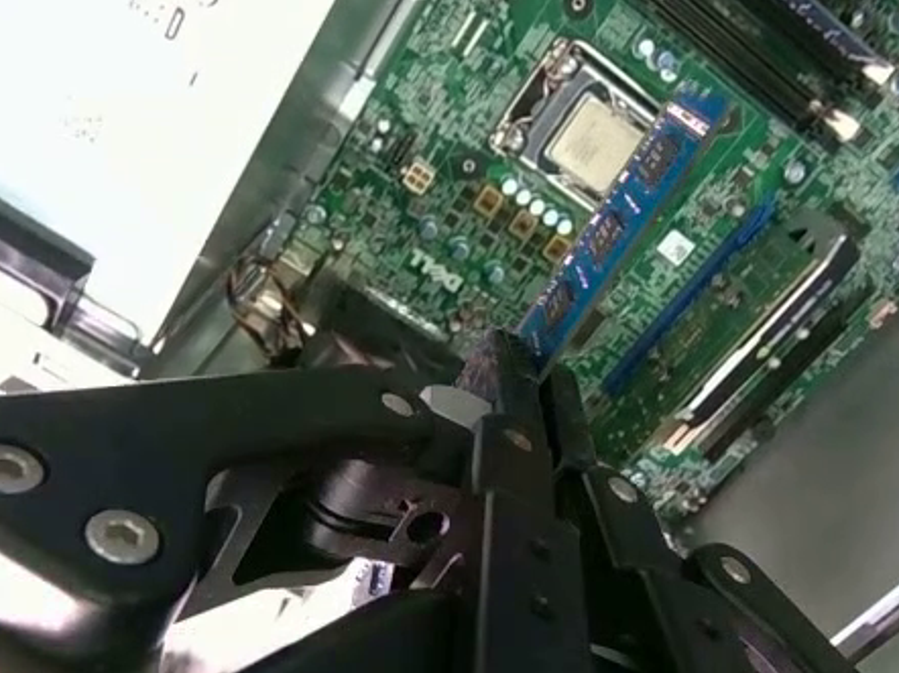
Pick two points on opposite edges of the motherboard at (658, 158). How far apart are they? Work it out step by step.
Physical size ≈ 24.3 cm
Edge pixels: (424, 0), (890, 316)
Apparent size = √((890 - 424)² + (316 - 0)²) = 563 px
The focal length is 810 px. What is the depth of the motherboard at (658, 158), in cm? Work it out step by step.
Distance = focal length · physical size / apparent size = 810 · 24.3 / 563 = 35.0 cm
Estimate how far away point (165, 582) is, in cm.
7.3
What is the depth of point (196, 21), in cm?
19.2
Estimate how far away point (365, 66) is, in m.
0.33
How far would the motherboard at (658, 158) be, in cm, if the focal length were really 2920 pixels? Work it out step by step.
Distance = focal length · physical size / apparent size = 2920 · 24.3 / 563 = 126.0 cm
